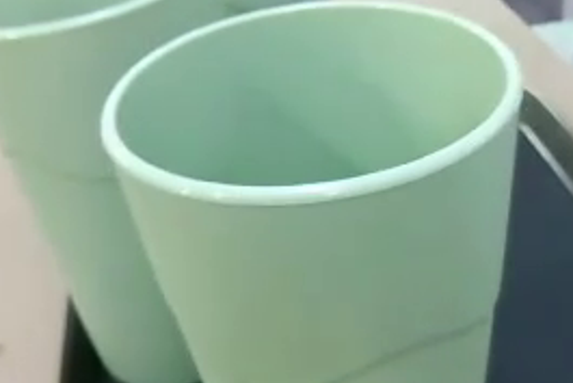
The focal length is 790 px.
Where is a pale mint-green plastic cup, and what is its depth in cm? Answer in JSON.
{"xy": [314, 154], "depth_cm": 21.0}
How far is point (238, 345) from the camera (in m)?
0.155
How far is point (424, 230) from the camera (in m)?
0.139
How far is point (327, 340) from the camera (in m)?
0.149
